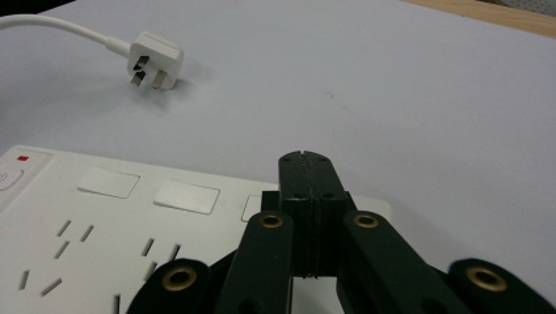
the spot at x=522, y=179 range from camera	15 cm
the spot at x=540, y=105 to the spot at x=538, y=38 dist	9 cm
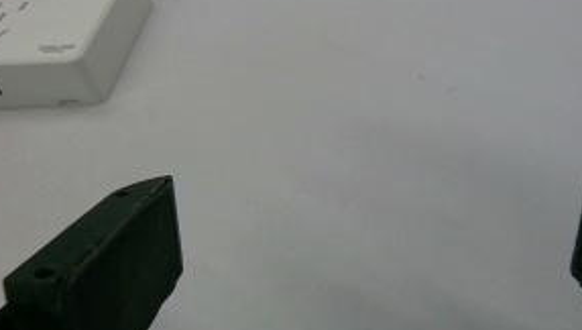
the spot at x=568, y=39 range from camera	19 cm
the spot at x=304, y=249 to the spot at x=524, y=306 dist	7 cm
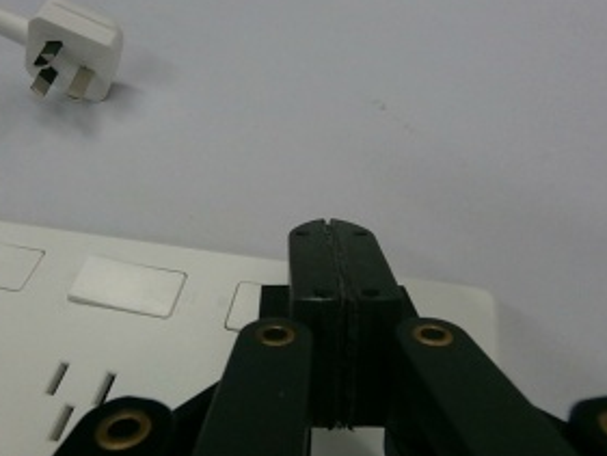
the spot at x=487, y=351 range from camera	10 cm
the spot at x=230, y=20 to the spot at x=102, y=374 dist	21 cm
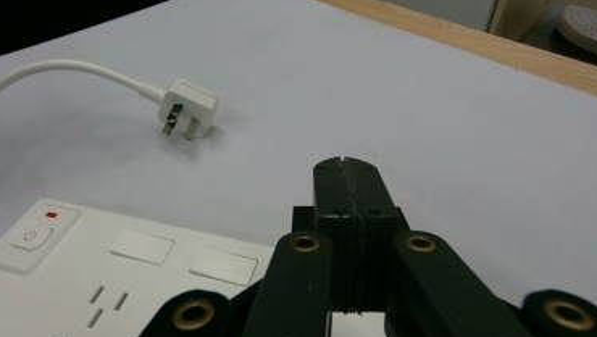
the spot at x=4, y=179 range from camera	25 cm
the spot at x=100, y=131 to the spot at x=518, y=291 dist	30 cm
